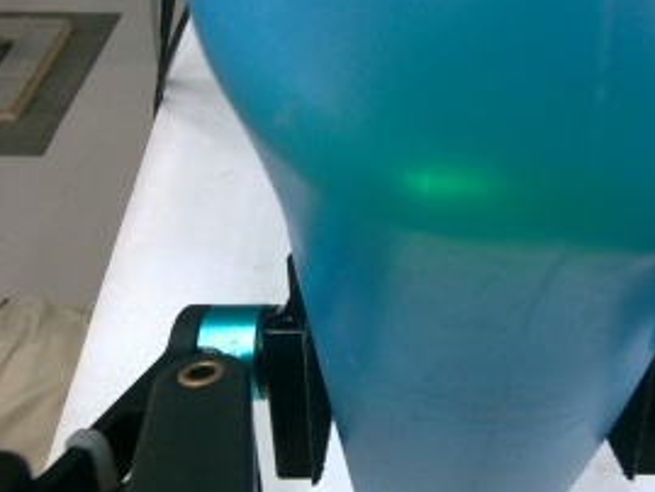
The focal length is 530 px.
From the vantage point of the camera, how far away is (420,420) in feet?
0.224

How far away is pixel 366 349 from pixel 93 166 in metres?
1.405

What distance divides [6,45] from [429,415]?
73.78 inches

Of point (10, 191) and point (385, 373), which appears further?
point (10, 191)

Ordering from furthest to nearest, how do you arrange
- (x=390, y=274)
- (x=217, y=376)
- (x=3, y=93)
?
(x=3, y=93) > (x=217, y=376) > (x=390, y=274)

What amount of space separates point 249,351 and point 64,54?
1785mm

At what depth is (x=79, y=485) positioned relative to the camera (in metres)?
0.069

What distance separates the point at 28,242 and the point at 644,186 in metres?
1.354

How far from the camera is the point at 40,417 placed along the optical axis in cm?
41.5

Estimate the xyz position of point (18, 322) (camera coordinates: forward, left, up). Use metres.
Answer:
(0.455, 0.243, -0.061)

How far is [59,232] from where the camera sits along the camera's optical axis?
1.229m

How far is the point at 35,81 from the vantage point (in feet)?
4.978

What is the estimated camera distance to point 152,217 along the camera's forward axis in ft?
1.160

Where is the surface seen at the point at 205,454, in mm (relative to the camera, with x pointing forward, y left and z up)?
(58, 12, -22)

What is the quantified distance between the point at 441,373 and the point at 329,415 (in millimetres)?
36

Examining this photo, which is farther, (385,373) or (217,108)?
(217,108)

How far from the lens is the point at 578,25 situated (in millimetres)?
37

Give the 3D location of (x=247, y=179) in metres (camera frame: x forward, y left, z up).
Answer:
(0.365, 0.052, 0.045)

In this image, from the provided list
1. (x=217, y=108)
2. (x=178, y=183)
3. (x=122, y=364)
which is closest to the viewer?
(x=122, y=364)

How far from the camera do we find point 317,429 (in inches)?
3.43

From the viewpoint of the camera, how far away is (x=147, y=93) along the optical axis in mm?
1484

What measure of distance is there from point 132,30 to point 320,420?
1.805 meters
